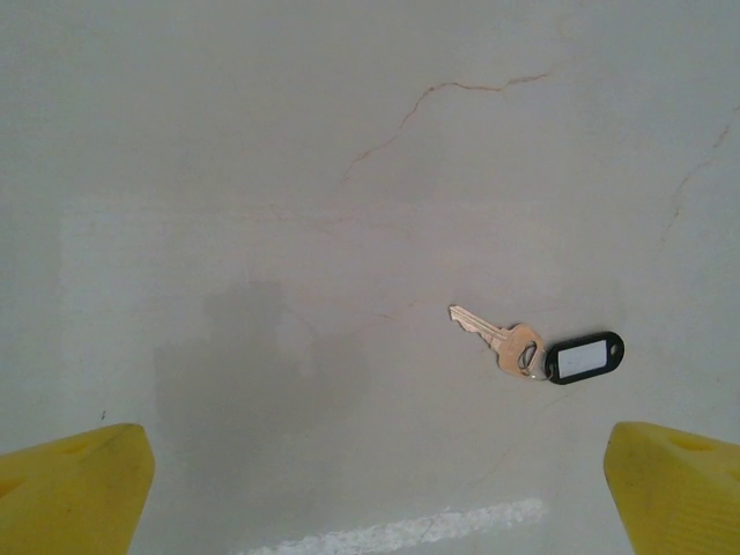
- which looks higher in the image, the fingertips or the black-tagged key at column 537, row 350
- the black-tagged key at column 537, row 350
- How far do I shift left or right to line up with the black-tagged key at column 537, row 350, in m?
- right by 0.079 m
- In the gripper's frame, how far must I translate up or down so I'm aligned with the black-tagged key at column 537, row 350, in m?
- down by 0.057 m
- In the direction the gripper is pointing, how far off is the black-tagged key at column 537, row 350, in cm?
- roughly 11.7 cm
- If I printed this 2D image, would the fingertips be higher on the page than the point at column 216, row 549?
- yes
